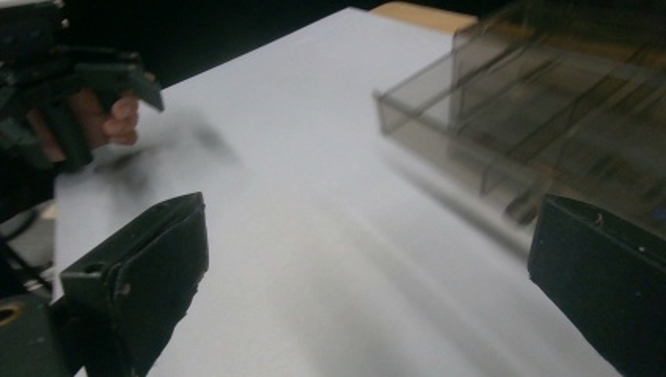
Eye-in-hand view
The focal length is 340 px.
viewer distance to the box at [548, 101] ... 18.5 centimetres
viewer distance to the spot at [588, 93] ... 16.8 centimetres
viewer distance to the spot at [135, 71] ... 29.4 centimetres
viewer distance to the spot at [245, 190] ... 30.7 centimetres
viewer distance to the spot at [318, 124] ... 35.9 centimetres
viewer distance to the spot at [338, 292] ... 21.9 centimetres
